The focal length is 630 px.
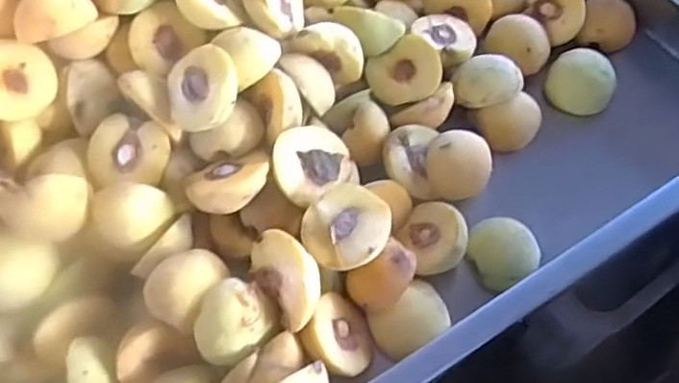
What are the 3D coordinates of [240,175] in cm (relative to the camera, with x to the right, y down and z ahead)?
(-7.1, -1.1, 45.6)

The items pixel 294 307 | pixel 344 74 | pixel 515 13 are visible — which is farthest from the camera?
pixel 515 13

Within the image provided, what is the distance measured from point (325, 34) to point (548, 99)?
22.4 centimetres

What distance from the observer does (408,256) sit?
0.464 m

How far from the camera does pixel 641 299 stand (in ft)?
1.926

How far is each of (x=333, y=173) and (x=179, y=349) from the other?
169mm

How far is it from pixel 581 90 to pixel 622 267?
168 mm

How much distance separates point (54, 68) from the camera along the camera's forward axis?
1.578ft

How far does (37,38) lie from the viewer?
455 millimetres

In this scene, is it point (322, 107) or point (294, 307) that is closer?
point (294, 307)

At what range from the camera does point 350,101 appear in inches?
20.99

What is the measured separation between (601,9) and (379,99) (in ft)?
0.764

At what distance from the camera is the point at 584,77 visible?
557 millimetres

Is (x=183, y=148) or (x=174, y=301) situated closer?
(x=174, y=301)

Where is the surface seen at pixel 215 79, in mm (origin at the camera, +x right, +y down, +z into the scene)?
(-87, -79, 447)

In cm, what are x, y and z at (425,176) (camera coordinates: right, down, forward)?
(7.1, -1.2, 52.0)

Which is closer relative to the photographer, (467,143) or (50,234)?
(50,234)

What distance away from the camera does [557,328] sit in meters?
0.667

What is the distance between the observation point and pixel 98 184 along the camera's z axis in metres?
0.479

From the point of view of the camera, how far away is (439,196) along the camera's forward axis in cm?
52.4

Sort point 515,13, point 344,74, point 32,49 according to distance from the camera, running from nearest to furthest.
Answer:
point 32,49 → point 344,74 → point 515,13

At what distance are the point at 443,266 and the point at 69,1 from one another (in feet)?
1.104

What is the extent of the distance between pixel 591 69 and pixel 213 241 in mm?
358
